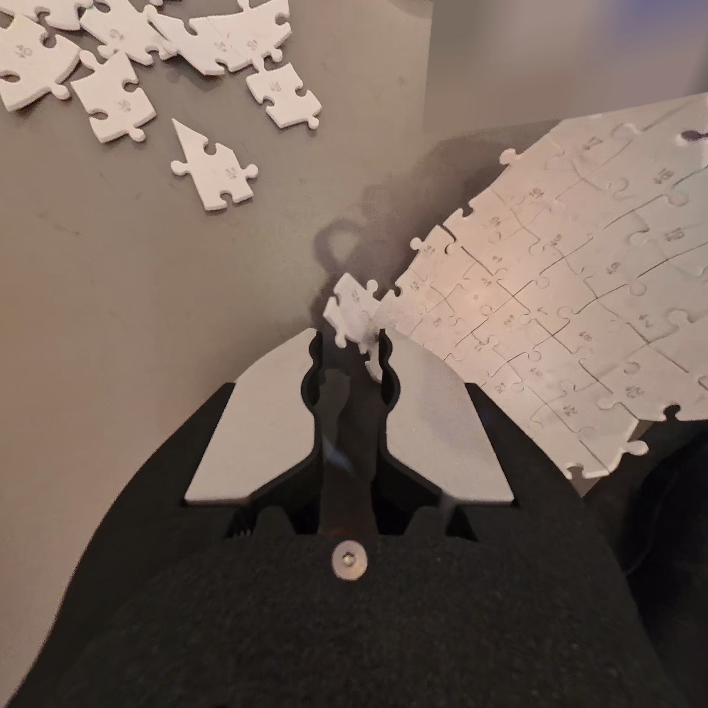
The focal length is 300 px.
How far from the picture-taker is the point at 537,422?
13.4 centimetres

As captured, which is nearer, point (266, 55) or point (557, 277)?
point (557, 277)

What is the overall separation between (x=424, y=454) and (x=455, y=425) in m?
0.014

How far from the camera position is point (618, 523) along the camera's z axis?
250mm

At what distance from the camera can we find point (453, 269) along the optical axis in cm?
13.7

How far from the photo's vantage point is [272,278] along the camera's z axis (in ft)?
0.469

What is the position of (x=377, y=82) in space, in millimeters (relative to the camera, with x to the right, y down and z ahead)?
(14, -156, 170)

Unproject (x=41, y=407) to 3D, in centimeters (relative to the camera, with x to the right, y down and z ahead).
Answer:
(-11.9, 2.0, 11.3)

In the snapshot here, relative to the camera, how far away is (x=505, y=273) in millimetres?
128

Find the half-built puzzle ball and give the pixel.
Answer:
(555, 306)

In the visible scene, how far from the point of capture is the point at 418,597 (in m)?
0.045

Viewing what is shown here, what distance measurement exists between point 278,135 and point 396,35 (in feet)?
0.343

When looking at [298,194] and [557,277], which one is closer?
[557,277]

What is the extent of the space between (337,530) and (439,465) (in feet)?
0.318

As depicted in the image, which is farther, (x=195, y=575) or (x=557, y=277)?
(x=557, y=277)

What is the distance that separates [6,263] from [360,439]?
16.0 cm

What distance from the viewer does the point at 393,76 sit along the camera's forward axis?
0.174 m

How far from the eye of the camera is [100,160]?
0.126 meters
